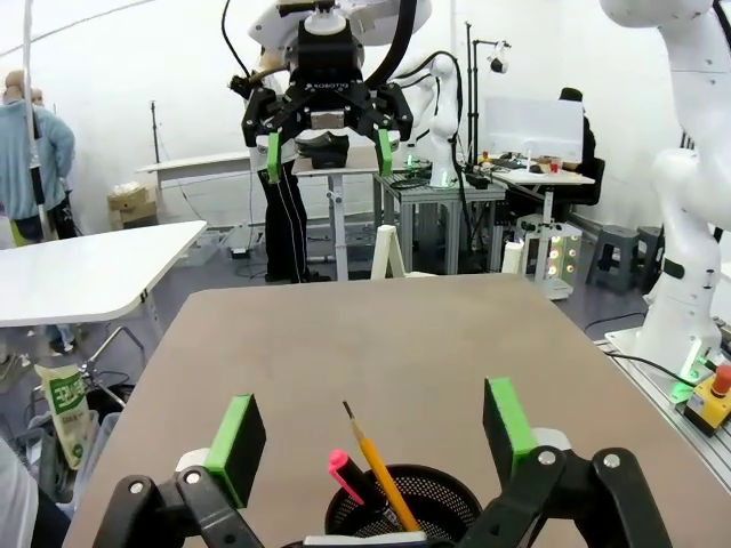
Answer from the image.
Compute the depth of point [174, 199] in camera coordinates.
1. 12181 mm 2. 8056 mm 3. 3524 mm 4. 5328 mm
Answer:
3. 3524 mm
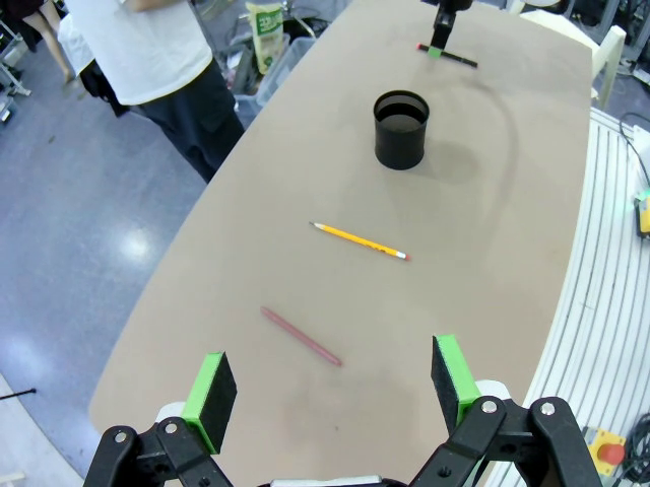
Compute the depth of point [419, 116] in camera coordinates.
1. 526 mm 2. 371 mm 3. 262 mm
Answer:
1. 526 mm
